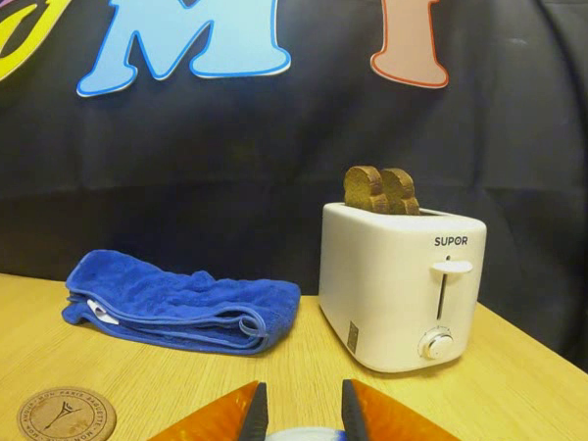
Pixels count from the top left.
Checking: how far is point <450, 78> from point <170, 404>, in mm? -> Around 679 mm
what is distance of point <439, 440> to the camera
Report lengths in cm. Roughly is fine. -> Around 7 cm
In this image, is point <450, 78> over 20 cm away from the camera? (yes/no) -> Yes
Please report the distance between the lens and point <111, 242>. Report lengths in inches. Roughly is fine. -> Around 17 in
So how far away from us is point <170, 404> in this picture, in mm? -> Around 201 mm
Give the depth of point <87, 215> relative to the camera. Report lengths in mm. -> Around 426 mm
